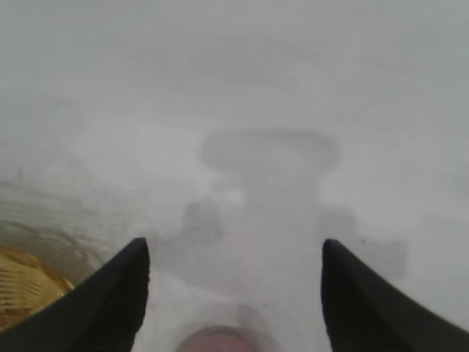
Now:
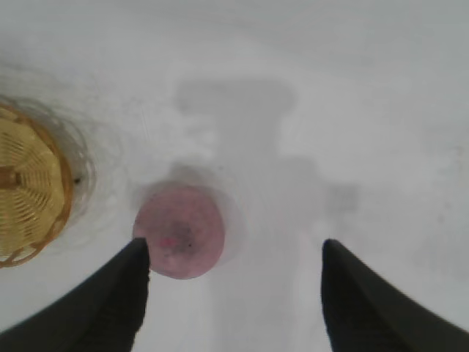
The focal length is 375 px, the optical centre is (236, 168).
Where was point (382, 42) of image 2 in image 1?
[446, 153]
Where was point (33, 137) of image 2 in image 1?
[49, 281]
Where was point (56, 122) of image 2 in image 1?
[79, 254]
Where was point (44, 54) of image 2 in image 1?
[69, 180]
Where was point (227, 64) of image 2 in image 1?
[265, 183]
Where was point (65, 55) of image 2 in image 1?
[91, 180]
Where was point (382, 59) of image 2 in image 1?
[449, 172]
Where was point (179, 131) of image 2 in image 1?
[213, 261]
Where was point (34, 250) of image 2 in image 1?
out of view
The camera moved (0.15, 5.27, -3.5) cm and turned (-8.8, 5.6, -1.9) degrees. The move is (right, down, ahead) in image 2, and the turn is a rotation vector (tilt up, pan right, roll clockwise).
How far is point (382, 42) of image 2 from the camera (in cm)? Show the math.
Match in image 1: (446, 153)
Lens distortion: small
Without the rotation = (446, 153) rotated by (8.8, -5.6, 1.9) degrees = (404, 103)
Shift in y = 103 - 42 = 61 px
Pixels from centre = 103 - 168 = -65 px
Depth = (focal length × move down - pixels from centre × move ahead) / shift = (375 × 5.27 - (-65) × (-3.5)) / 61 = (1976.25 - 227.5) / 61 = 1748.75 / 61 = 28.7 cm
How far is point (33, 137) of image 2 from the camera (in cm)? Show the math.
Match in image 1: (49, 281)
Lens distortion: small
Without the rotation = (49, 281) rotated by (8.8, -5.6, 1.9) degrees = (5, 218)
Shift in y = 218 - 137 = 81 px
Pixels from centre = 218 - 168 = 50 px
Depth = (focal length × move down - pixels from centre × move ahead) / shift = (375 × 5.27 - 50 × (-3.5)) / 81 = (1976.25 - (-175)) / 81 = 2151.25 / 81 = 26.6 cm
